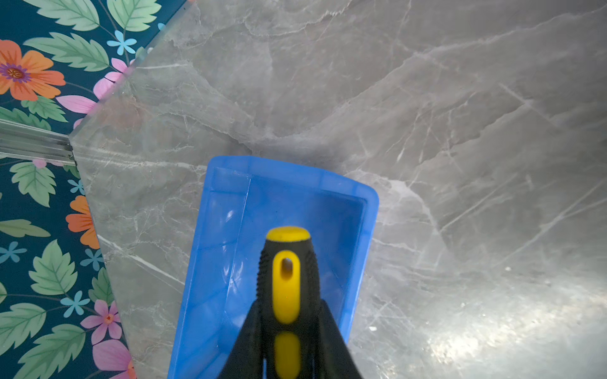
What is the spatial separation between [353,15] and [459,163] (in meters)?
0.162

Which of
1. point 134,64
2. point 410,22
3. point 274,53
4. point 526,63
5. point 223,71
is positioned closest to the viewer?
point 526,63

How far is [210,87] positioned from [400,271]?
0.279m

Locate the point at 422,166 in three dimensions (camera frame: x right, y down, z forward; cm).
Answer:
(10.8, -1.9, 17.8)

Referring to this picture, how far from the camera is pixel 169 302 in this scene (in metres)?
0.263

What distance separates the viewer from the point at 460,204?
168 mm

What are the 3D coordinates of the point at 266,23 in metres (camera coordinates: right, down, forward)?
(-0.031, -0.176, 0.239)

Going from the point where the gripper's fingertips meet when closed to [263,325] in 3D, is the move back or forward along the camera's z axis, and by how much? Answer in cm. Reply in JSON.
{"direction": "back", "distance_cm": 1.9}

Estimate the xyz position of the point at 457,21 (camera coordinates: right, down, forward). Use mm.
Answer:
(136, -131, 176)

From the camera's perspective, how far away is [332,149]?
0.205 m

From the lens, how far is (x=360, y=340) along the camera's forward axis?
0.610 ft

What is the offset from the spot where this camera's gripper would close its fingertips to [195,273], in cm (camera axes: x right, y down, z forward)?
(-8.5, 1.8, 9.2)

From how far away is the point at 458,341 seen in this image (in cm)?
16.2

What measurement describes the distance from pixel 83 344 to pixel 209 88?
382 mm

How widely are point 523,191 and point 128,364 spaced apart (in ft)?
1.733

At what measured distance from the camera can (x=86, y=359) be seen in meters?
0.298

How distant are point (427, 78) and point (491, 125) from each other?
6.0cm

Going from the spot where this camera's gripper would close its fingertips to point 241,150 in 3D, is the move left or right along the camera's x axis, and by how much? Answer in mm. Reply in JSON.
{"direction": "left", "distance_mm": 59}

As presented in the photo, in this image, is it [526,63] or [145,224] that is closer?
[526,63]

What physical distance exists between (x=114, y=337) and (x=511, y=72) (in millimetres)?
570

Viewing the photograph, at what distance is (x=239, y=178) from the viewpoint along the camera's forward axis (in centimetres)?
21.1

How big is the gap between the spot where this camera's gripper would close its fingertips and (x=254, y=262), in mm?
139

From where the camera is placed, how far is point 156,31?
12.21 inches

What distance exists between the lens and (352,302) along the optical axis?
138 millimetres

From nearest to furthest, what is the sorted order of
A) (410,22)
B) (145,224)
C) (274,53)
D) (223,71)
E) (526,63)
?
(526,63)
(410,22)
(274,53)
(223,71)
(145,224)

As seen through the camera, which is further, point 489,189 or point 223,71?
point 223,71

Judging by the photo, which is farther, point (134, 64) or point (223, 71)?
point (134, 64)
